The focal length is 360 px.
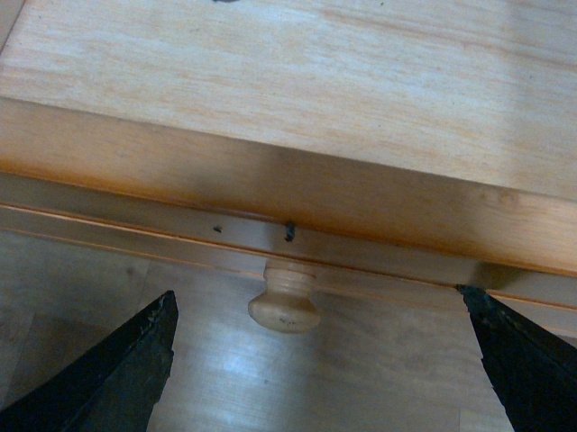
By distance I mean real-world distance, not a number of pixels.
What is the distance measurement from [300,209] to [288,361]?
1.256 ft

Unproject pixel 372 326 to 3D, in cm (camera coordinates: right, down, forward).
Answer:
(10.0, 12.7, 42.8)

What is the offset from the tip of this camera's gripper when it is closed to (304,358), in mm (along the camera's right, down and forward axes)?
(10, 142, 326)

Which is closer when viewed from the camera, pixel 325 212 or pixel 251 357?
pixel 325 212

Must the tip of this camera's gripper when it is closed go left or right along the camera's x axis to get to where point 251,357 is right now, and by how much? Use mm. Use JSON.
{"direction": "left", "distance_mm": 52}

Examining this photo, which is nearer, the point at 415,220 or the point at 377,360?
the point at 415,220

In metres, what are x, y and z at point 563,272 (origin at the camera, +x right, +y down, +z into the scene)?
(0.068, 0.013, 0.088)

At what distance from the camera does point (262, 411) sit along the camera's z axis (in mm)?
410

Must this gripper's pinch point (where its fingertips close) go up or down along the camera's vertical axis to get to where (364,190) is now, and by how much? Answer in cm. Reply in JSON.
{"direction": "up", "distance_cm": 2.8}

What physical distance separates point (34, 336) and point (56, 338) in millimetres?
26

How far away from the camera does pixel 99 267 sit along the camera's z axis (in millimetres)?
439

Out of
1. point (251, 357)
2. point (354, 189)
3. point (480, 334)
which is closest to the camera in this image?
point (354, 189)

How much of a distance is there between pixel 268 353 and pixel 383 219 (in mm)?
380

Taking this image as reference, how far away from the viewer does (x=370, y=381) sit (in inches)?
16.80

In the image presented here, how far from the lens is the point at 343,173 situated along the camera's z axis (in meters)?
0.070

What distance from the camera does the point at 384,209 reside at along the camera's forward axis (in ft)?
0.243

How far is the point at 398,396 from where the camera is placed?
40.3cm

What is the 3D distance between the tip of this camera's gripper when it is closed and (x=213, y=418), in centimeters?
38.0

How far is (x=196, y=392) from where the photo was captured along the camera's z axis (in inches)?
16.15

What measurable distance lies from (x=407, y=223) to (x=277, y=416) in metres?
0.407

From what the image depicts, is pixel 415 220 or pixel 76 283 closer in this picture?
pixel 415 220

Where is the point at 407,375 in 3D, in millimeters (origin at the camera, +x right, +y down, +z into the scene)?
(132, 175, 400)

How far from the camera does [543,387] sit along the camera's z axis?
74 millimetres

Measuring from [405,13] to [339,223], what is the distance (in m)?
0.121

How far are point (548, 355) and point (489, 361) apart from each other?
0.018 metres

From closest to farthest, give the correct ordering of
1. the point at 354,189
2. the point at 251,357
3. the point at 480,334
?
the point at 354,189, the point at 480,334, the point at 251,357

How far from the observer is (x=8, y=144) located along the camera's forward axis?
7.6 centimetres
